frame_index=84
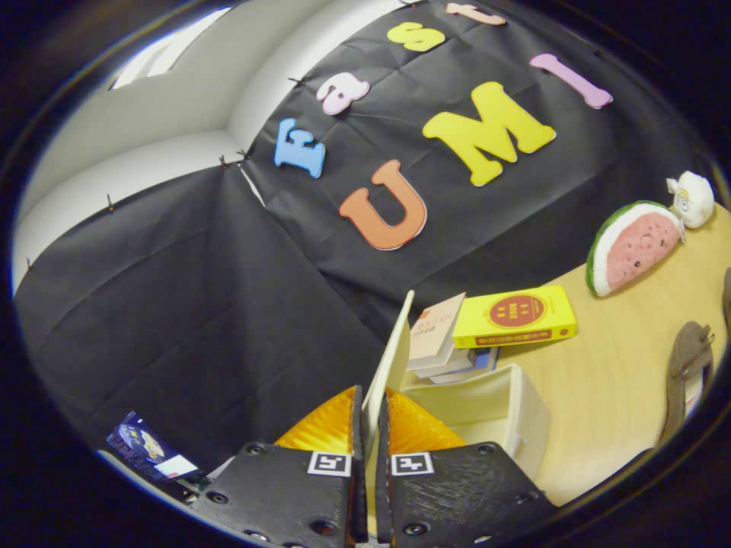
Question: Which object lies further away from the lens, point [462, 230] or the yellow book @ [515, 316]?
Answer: Point [462, 230].

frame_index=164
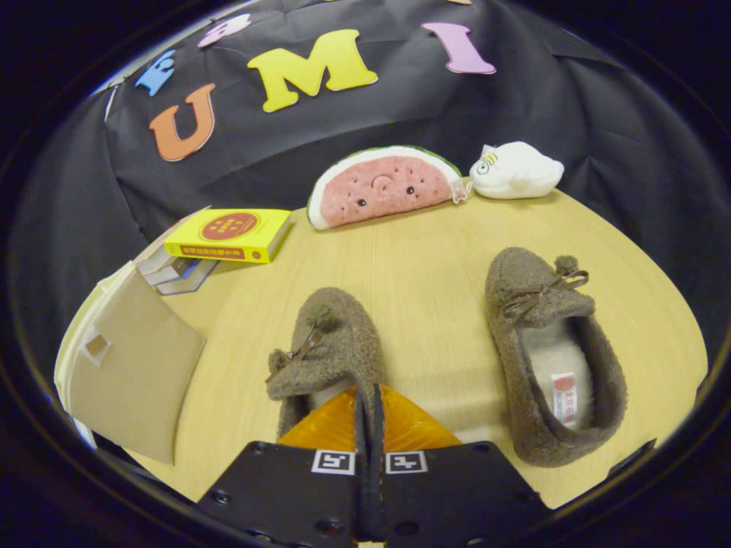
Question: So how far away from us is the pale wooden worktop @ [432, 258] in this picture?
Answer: 33.1 cm.

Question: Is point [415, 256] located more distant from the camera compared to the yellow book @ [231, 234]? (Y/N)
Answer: N.

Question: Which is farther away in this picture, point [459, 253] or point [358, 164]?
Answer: Point [358, 164].

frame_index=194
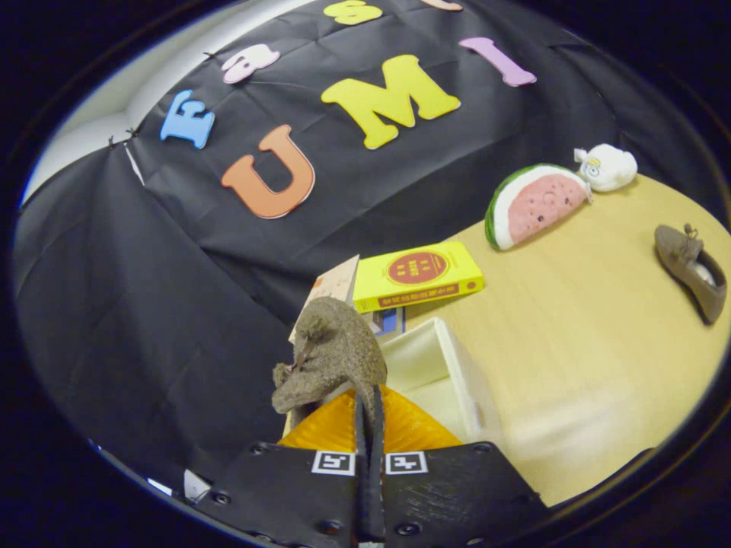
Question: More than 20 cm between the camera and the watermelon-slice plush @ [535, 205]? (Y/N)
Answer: Y.

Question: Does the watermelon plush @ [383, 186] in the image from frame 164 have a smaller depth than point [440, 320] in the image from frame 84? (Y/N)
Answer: Y.

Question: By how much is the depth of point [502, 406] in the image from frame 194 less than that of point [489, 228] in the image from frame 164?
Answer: 12.0 cm.

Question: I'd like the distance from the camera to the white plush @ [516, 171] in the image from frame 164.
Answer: 35.8 cm.

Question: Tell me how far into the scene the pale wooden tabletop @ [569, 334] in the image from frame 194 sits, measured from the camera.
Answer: 26.0 cm.

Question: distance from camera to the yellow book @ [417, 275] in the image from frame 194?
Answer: 49.9 cm.

